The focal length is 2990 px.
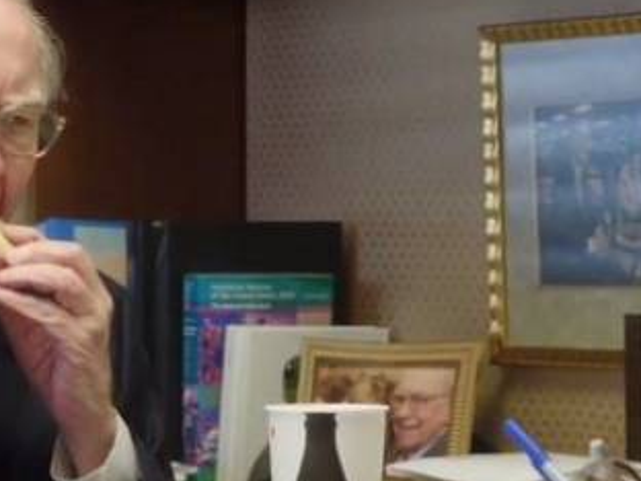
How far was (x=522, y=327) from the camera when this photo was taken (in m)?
3.54

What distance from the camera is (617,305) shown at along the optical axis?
340 cm

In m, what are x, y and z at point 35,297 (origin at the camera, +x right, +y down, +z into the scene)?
(-0.23, 0.05, 2.46)

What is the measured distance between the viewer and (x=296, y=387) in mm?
3569

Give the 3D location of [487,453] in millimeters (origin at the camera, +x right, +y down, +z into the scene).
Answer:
(199, 253, 3548)

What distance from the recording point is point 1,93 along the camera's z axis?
2541 millimetres

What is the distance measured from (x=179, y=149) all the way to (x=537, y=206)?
64cm

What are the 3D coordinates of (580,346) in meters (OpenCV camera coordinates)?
(0.30, 0.12, 3.45)

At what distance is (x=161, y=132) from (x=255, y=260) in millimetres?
304

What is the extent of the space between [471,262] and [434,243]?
8 cm

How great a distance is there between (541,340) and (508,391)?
0.35 ft

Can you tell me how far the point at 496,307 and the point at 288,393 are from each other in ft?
0.88

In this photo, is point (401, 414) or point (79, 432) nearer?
point (79, 432)

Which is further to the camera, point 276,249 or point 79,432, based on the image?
point 276,249

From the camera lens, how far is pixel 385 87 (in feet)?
12.4

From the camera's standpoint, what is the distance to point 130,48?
12.9ft

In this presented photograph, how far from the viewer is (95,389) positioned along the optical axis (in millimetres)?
2494

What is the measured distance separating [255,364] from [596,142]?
494 mm

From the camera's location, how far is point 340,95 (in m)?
3.87

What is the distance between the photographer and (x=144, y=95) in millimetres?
3945

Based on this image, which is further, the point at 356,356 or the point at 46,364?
the point at 356,356
